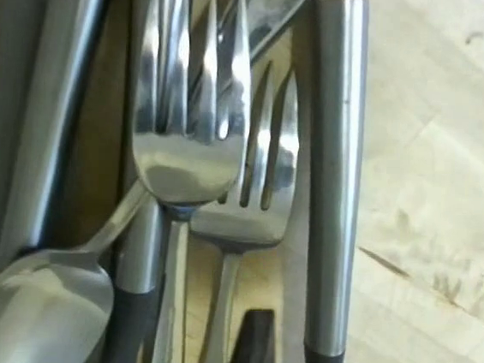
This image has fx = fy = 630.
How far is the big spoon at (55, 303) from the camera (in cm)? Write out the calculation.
True size ≈ 4.6 cm
Opposite edges: (3, 271), (103, 333)
Apparent size = sqrt((103 - 3)^2 + (333 - 271)^2) = 118 px
Depth = focal length * true size / apparent size = 630 * 4.6 / 118 = 24.6 cm
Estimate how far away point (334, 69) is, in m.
0.242
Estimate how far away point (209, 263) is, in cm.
29.7
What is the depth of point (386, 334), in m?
0.338
